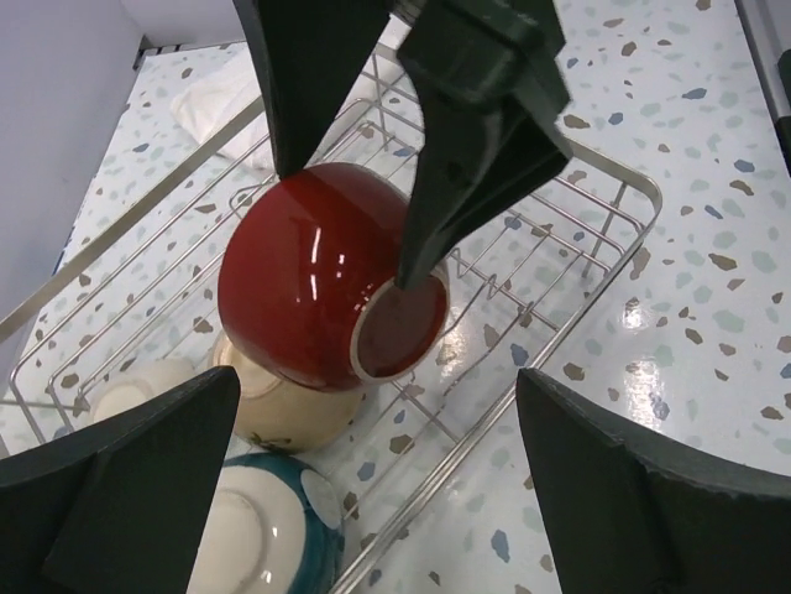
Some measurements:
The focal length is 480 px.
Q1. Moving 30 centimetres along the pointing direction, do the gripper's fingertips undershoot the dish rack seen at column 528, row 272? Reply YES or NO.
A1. NO

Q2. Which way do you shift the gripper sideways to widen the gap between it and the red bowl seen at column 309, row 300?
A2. right

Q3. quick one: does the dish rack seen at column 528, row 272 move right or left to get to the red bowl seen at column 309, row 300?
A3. left

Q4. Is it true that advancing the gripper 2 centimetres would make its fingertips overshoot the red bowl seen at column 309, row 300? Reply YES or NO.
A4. NO

